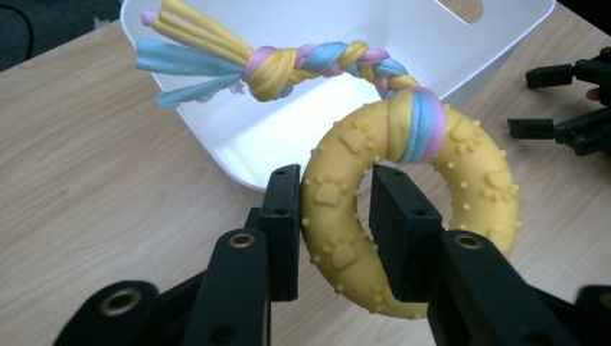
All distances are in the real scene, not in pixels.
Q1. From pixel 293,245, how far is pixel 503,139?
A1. 35.5 centimetres.

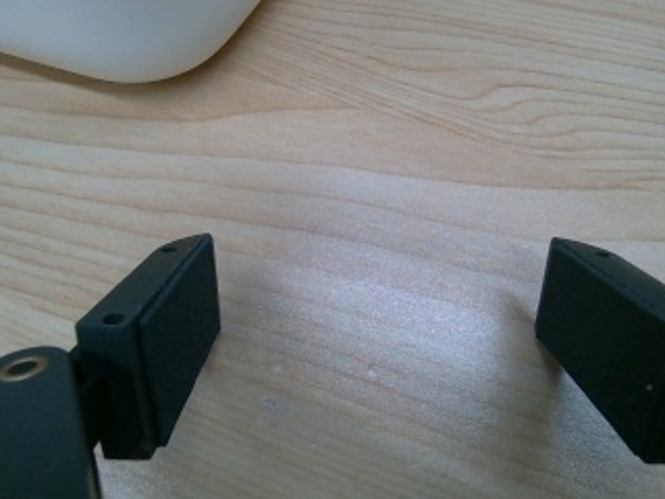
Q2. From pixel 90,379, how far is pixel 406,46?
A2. 13.6 centimetres.

